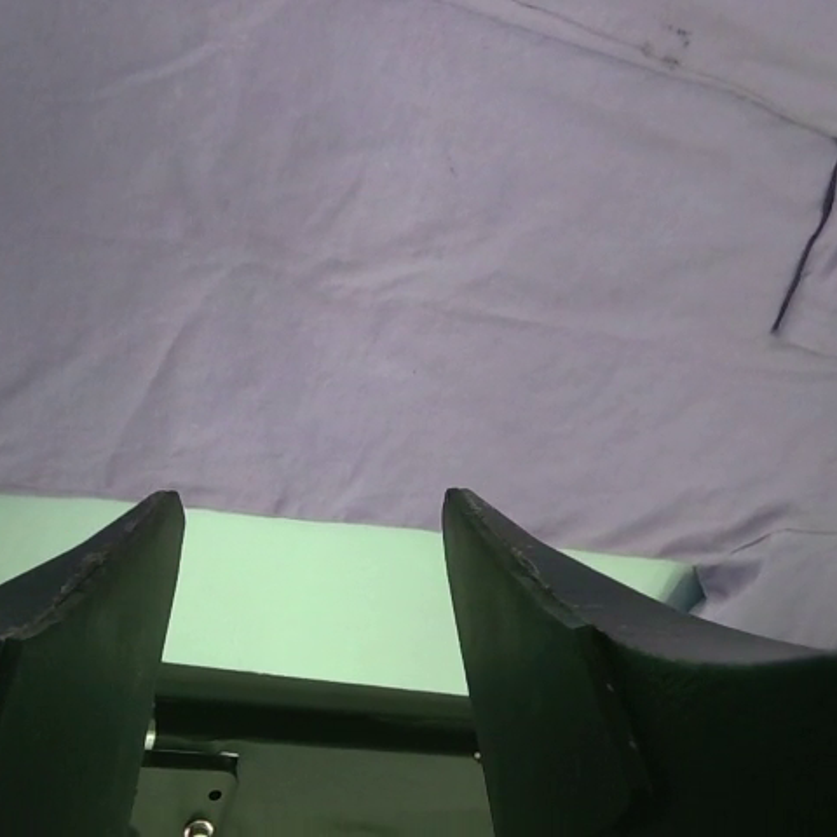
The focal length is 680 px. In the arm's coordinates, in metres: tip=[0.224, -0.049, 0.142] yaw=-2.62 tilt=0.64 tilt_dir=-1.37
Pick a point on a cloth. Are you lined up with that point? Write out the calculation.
Cloth: at (325, 260)
Where the gripper would land if lowered vertically: (239, 377)
Error right in the image: about 0.036 m
Error up in the image: about 0.046 m
Image right, in the arm's axes = (cos(yaw), sin(yaw)) = (cos(-2.62), sin(-2.62)) = (-0.867, -0.498)
Image up, in the arm's axes = (-sin(yaw), cos(yaw)) = (0.498, -0.867)
Move = error right * image right + error up * image up = 0.036 * (-0.867, -0.498) + 0.046 * (0.498, -0.867) = (-0.008, -0.058) m
Target = tip + move = (0.224, -0.049) + (-0.008, -0.058) = (0.216, -0.107) m
Length of the move = sqrt((-0.008)^2 + (-0.058)^2) = 0.059 m
Lined up (within 0.02 m)? 0.059 >= 0.02, so no
